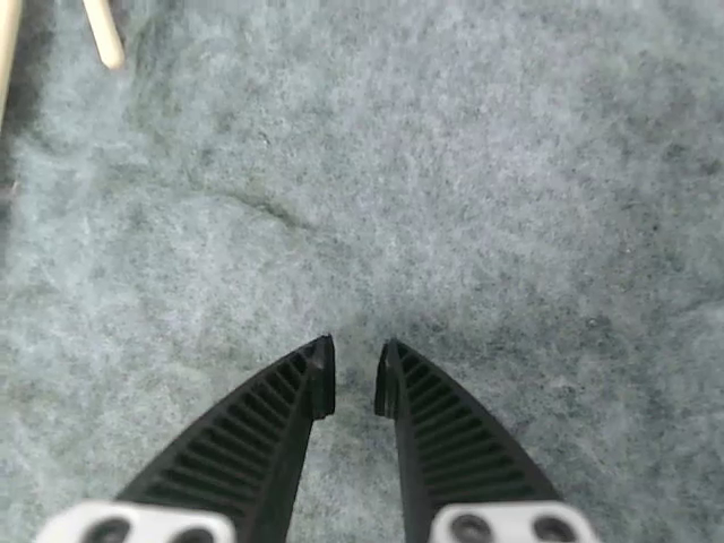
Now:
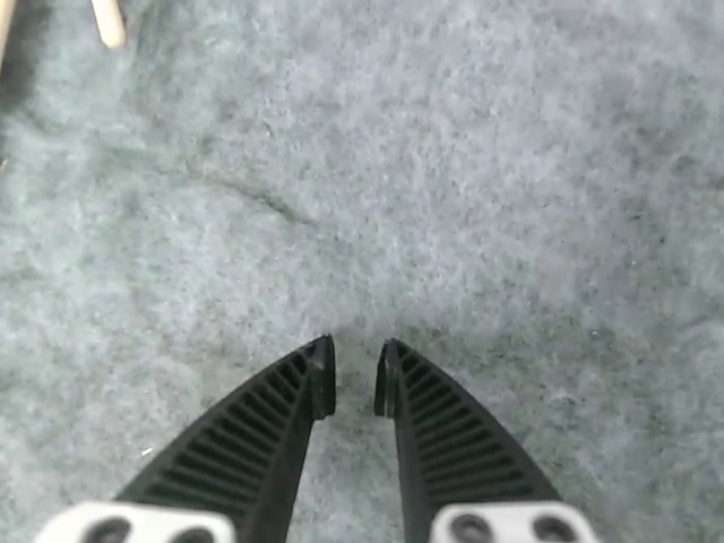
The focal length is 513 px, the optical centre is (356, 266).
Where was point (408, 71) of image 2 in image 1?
[398, 75]
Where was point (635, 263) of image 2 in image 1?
[629, 251]
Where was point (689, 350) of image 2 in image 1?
[685, 334]
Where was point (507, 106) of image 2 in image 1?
[497, 104]
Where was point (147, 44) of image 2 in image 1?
[145, 62]
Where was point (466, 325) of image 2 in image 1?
[465, 319]
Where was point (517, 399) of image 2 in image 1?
[518, 390]
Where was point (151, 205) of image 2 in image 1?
[155, 217]
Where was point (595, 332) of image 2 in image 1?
[592, 320]
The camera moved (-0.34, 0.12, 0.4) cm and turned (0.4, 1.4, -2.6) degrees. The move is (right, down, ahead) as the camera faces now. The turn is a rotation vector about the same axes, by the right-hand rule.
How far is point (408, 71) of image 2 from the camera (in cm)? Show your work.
In image 1: (398, 75)
Lens distortion: small
With the camera's turn undone = (398, 75) rotated by (-0.4, -1.4, 2.6) degrees = (394, 81)
Shift in x = 394 - 408 = -14 px
Pixels from centre = 394 - 356 = 38 px
Depth = (focal length * move right - pixels from centre * move ahead) / shift = (513 * (-0.34) - 38 * 0.4) / (-14) = (-174.42 - 15.2) / (-14) = -189.62 / (-14) = 13.5 cm
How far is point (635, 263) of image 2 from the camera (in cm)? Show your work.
In image 1: (629, 251)
Lens distortion: small
With the camera's turn undone = (629, 251) rotated by (-0.4, -1.4, 2.6) degrees = (613, 267)
Shift in x = 613 - 635 = -22 px
Pixels from centre = 613 - 356 = 257 px
Depth = (focal length * move right - pixels from centre * move ahead) / shift = (513 * (-0.34) - 257 * 0.4) / (-22) = (-174.42 - 102.8) / (-22) = -277.22 / (-22) = 12.6 cm
